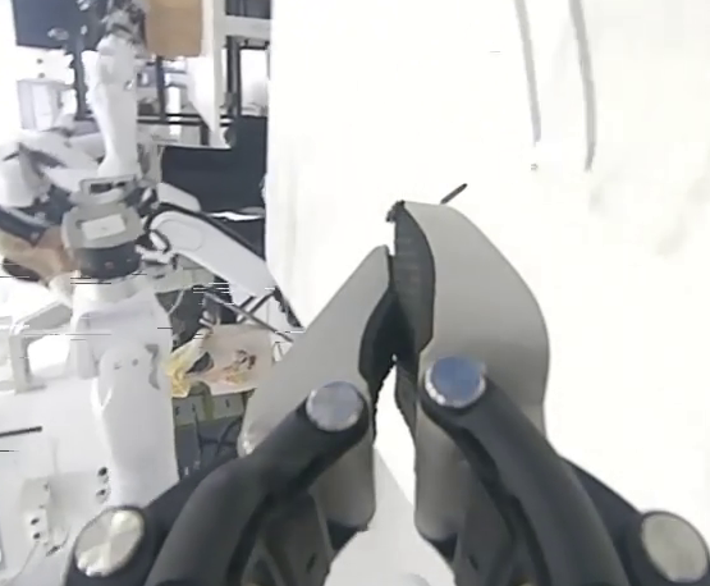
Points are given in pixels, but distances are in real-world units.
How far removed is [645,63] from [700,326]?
0.301 ft

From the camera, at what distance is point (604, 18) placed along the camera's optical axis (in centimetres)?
20.2

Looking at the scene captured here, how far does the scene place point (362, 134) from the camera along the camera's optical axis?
44.8cm

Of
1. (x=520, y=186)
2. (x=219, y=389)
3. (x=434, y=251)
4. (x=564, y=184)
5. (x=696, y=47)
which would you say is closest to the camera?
(x=434, y=251)

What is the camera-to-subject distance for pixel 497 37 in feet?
0.878

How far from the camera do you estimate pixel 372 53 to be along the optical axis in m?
0.418

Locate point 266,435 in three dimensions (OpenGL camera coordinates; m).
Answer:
(-0.012, -0.020, -0.087)

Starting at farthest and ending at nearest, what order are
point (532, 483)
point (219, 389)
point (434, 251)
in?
1. point (219, 389)
2. point (434, 251)
3. point (532, 483)

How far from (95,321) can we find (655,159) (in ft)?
1.985

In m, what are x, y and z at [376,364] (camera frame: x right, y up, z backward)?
(0.005, -0.012, -0.106)

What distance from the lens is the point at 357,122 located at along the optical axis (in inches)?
17.99

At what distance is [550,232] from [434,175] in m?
0.114

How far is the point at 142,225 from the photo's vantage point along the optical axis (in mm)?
635

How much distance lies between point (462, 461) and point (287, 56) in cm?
65.2

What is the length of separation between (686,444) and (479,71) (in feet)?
0.653

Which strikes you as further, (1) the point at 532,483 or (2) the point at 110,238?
(2) the point at 110,238

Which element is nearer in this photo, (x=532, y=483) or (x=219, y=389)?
(x=532, y=483)

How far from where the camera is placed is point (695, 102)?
6.69 inches

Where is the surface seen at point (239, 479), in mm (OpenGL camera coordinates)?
(-14, -24, -80)

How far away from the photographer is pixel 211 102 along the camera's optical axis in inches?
64.73

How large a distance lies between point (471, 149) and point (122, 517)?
0.261 meters

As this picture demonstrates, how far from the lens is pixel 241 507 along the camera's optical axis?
3.01 inches

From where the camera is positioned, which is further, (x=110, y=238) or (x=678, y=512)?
(x=110, y=238)
